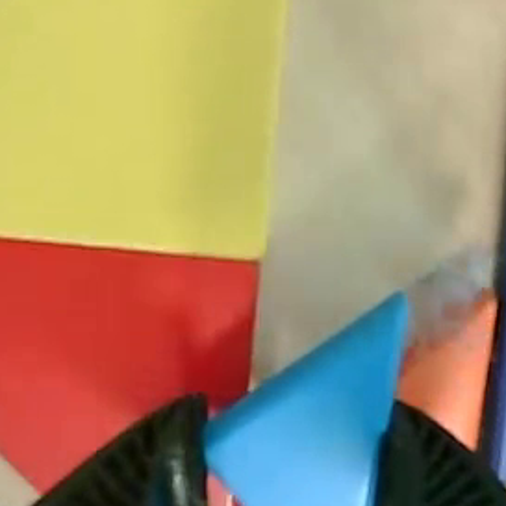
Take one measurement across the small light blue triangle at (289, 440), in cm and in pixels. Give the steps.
Real span ≈ 2.3 cm
Edges: (209, 425), (376, 457)
Span in the image = √((376 - 209)² + (457 - 425)²) = 170 px
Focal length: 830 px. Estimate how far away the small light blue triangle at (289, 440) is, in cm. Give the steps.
Depth = focal length · real span / span in the image = 830 · 2.3 / 170 = 11.2 cm
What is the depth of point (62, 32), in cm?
10.9
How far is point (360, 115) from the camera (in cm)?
11.9
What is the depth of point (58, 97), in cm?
11.1
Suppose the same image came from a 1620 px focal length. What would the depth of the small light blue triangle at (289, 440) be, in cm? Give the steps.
Depth = focal length · real span / span in the image = 1620 · 2.3 / 170 = 21.9 cm
